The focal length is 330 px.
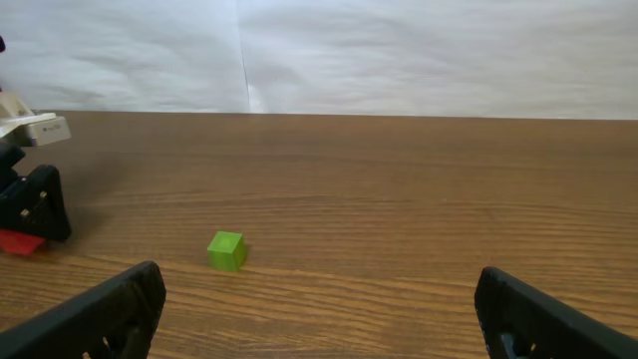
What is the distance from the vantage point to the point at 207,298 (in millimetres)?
294

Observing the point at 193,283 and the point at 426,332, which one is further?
the point at 193,283

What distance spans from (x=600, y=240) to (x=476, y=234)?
125 mm

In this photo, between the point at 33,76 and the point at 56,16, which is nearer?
the point at 56,16

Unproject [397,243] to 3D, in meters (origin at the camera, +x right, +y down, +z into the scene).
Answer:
(0.084, 0.064, 0.345)

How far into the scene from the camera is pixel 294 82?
61.2cm

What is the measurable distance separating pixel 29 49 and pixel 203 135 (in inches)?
16.35

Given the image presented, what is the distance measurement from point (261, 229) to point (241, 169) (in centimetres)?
14.2

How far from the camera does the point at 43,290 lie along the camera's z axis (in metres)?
0.308

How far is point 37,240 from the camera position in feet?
1.151

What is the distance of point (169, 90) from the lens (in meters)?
0.655

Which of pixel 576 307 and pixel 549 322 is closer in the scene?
pixel 549 322

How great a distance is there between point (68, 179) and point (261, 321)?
1.297ft

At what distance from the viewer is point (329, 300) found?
0.288 meters

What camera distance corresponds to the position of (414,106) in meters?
0.611

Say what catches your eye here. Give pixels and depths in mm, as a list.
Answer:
- green cube (226, 250): 313 mm

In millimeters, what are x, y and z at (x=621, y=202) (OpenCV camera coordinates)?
(364, 24, 388)

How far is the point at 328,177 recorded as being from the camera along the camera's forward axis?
0.457m
